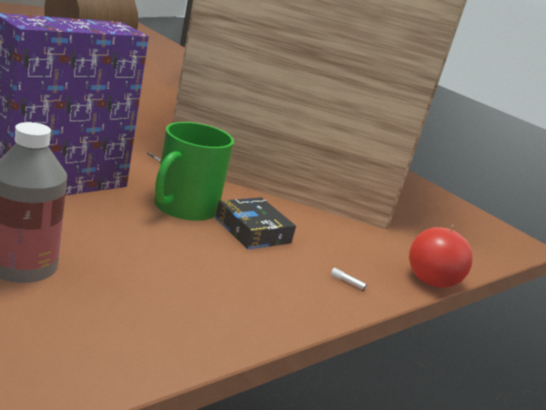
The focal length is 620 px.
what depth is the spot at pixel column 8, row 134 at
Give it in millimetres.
703 mm
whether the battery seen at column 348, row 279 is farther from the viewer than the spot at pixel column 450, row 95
No
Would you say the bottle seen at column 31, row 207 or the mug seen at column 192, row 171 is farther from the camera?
The mug
